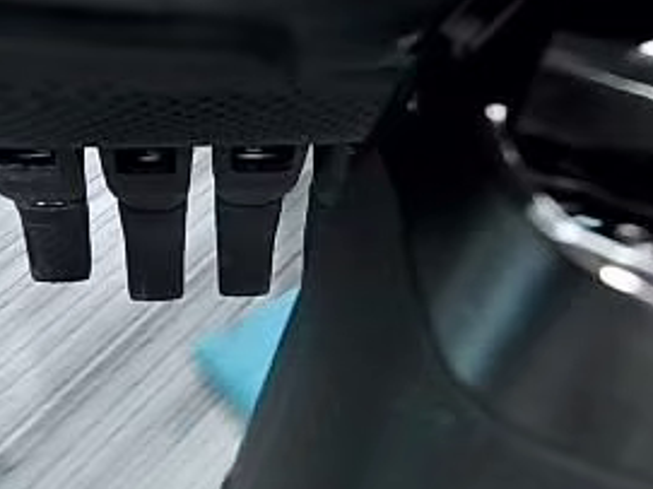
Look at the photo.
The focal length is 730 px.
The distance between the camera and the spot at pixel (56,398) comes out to 584 millimetres.
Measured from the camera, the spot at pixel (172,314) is 633 millimetres away.
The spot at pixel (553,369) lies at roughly 62 millimetres from the camera.
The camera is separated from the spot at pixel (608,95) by 64 millimetres.
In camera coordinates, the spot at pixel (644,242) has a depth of 65 millimetres.
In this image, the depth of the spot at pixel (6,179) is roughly 122 millimetres.
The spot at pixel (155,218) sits 154 millimetres from the camera.
